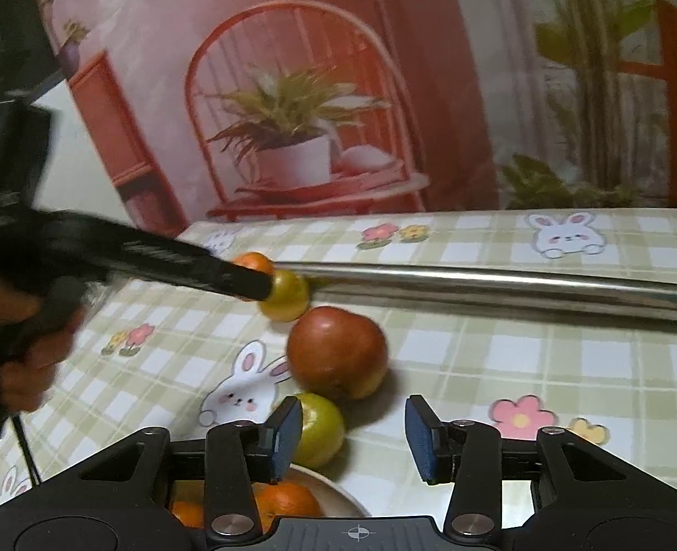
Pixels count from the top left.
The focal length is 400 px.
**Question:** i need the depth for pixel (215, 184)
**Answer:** About 80.2 cm from the camera.

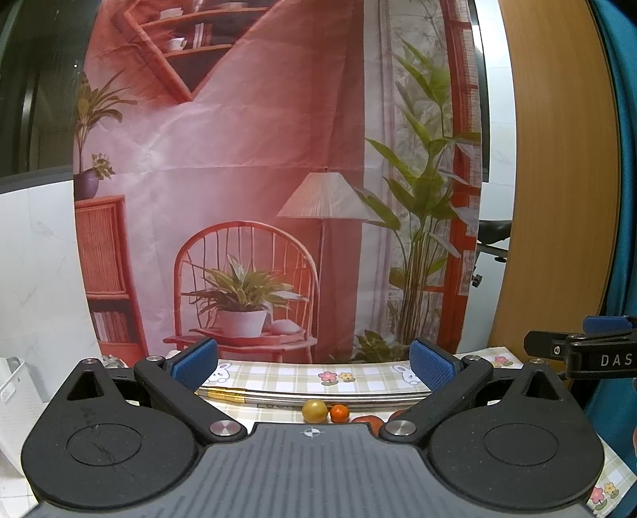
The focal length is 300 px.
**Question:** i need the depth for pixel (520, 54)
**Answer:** About 50.5 cm from the camera.

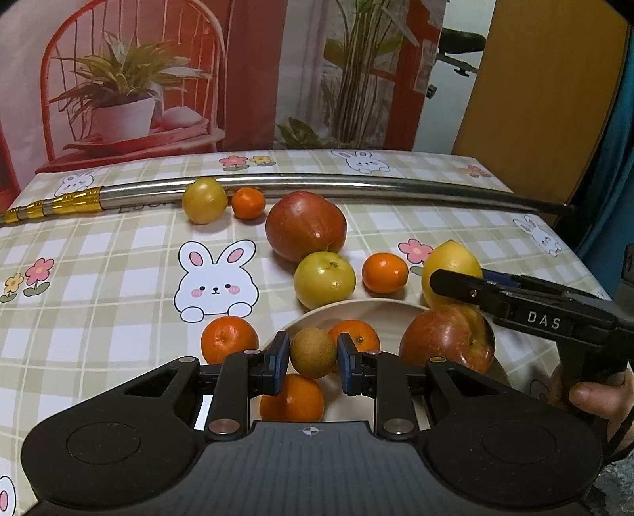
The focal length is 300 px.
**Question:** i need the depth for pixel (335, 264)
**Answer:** About 22.0 cm from the camera.

